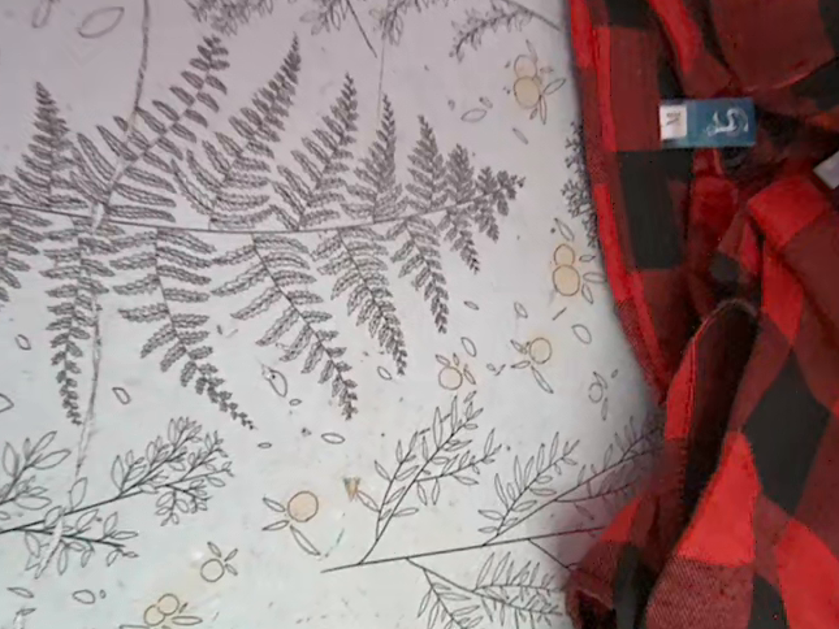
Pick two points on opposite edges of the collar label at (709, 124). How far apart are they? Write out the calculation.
True span ≈ 3.5 cm
Endpoints: (658, 124), (756, 124)
Span in pixels = 756 − 658 = 98 px
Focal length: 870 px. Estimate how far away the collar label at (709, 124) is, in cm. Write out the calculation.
Depth = focal length × true span / span in pixels = 870 × 3.5 / 98 = 31.1 cm
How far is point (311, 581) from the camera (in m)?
0.242
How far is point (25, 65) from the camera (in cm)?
21.2
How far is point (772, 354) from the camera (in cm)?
28.1
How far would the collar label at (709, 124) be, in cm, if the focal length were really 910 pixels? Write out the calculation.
Depth = focal length × true span / span in pixels = 910 × 3.5 / 98 = 32.5 cm
